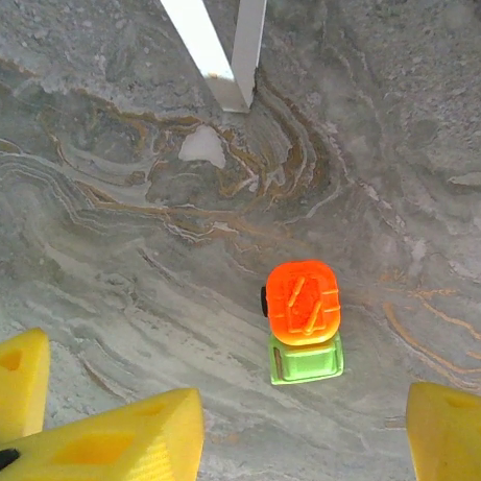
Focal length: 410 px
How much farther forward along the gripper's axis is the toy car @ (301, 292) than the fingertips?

5.0 cm

